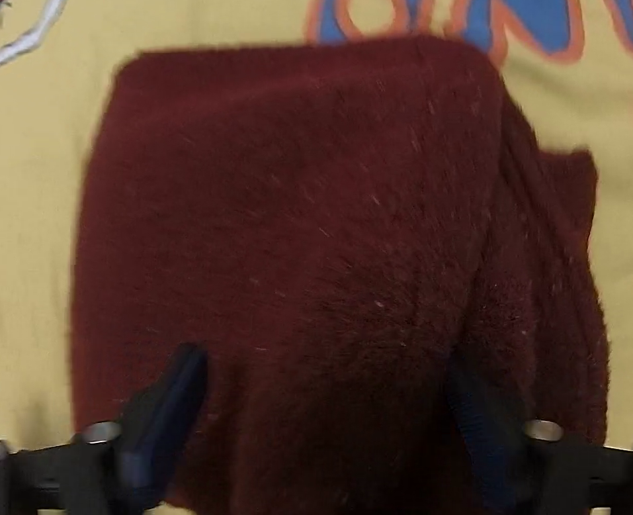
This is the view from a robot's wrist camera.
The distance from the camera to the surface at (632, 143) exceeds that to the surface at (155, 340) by 2.2 cm.
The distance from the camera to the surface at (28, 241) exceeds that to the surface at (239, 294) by 14.0 cm.
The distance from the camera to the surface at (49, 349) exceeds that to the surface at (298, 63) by 9.7 cm.
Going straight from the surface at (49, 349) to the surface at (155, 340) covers 19.1 cm.
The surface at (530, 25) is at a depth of 18.5 cm.
